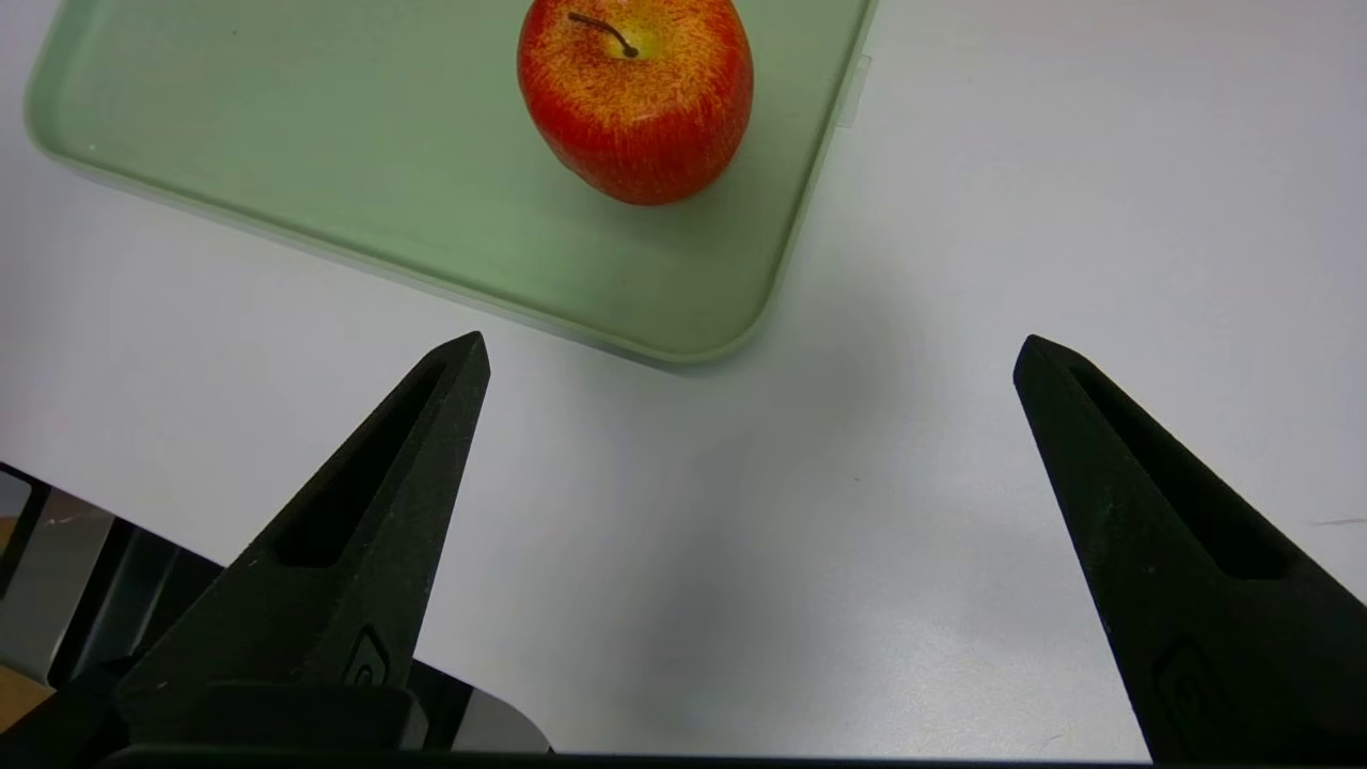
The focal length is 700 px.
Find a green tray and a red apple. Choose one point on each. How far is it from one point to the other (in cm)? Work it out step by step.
Green tray: pixel (320, 160), depth: about 31.0 cm
Red apple: pixel (638, 97), depth: about 21.0 cm
Gap in the image plane: about 15.1 cm
Depth gap = 31.0 - 21.0 = 10.0 cm
Straight-line distance = sqrt(gap in the image plane^2 + depth gap^2) = sqrt(15.1^2 + 10.0^2) = 18.1 cm
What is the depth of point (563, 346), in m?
0.279
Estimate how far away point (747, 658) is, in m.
0.250
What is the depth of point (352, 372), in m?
0.295
